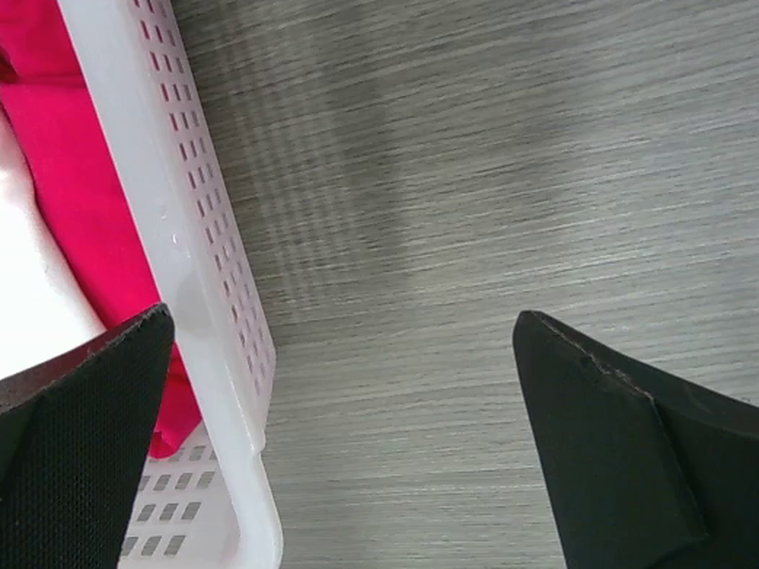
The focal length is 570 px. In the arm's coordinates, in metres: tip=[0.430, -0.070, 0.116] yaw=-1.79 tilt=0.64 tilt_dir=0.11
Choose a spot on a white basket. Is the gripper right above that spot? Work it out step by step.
White basket: pixel (206, 533)
Where the gripper would land: (406, 229)
Error right in the image ≈ -0.057 m
Error up in the image ≈ -0.095 m
Image right, in the arm's axes = (cos(yaw), sin(yaw)) = (cos(-1.79), sin(-1.79)) = (-0.217, -0.976)
Image up, in the arm's axes = (-sin(yaw), cos(yaw)) = (0.976, -0.217)
Move = error right × image right + error up × image up = -0.057 × (-0.217, -0.976) + (-0.095) × (0.976, -0.217) = (-0.080, 0.076) m
New position = tip + move = (0.430, -0.070) + (-0.080, 0.076) = (0.350, 0.006) m
Length of the move = √((-0.080)² + 0.076²) = 0.110 m
Lined up (within 0.02 m)? 0.110 ≥ 0.02, so no
